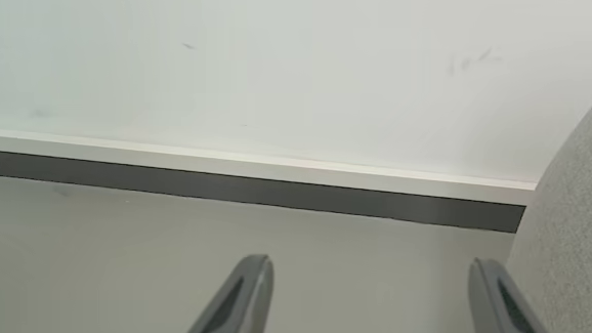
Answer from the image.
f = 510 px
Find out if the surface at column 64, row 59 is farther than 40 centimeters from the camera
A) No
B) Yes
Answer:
B)
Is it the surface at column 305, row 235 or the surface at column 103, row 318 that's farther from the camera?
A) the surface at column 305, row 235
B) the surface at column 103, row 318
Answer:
A)
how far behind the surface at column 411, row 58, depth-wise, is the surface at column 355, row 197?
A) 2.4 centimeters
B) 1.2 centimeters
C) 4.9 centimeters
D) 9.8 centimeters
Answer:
D)
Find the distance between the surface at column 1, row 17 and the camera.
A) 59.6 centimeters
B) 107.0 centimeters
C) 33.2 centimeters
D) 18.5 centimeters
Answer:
A)
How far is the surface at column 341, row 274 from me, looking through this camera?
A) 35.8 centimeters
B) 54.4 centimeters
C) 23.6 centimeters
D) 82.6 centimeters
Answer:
B)
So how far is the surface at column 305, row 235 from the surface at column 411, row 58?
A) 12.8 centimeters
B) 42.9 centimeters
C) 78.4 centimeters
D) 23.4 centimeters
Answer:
D)
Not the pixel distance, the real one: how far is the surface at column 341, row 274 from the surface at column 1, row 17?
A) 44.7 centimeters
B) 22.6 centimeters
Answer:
A)
